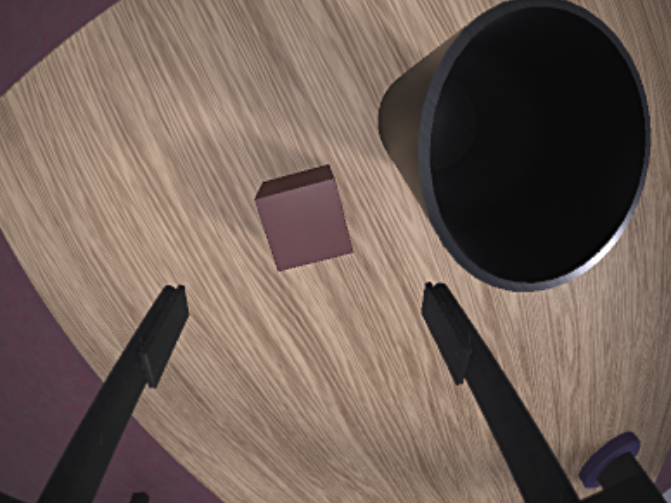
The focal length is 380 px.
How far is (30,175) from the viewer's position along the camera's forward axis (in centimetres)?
18.5

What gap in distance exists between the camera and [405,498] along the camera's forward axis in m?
0.331

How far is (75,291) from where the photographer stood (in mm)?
217

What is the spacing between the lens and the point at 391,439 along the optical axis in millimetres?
288

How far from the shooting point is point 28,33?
2.267 feet

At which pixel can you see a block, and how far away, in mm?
(303,218), 172 mm

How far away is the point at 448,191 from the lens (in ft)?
0.569

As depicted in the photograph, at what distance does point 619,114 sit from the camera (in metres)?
0.098

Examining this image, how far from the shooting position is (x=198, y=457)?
28.5cm

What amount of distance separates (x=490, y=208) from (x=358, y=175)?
77 mm

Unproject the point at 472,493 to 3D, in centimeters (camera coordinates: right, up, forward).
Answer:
(15.0, -26.4, 34.3)

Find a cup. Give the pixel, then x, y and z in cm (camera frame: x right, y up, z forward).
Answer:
(523, 142), at (8.7, 4.7, 15.6)

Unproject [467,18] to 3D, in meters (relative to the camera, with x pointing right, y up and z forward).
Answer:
(0.076, 0.125, 0.174)

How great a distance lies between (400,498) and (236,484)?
159 mm
